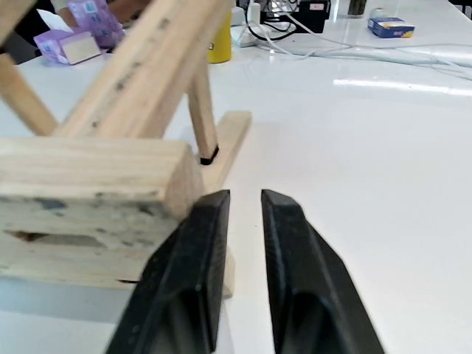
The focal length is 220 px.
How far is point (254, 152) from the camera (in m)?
0.281
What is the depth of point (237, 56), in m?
0.529
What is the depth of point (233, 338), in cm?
14.5
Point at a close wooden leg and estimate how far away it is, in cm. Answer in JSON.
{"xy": [199, 92], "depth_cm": 19.9}
